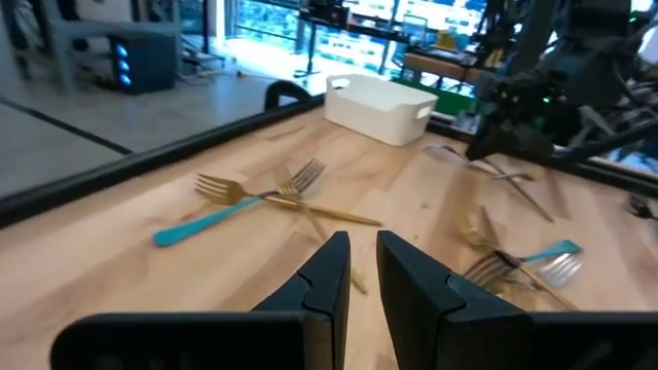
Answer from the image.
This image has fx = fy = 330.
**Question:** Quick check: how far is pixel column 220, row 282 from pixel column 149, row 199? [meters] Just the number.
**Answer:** 0.146

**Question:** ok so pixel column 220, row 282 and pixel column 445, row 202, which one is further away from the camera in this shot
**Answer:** pixel column 445, row 202

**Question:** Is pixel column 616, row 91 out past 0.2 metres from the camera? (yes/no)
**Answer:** Yes.

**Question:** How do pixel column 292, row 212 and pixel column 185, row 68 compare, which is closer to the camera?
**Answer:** pixel column 292, row 212

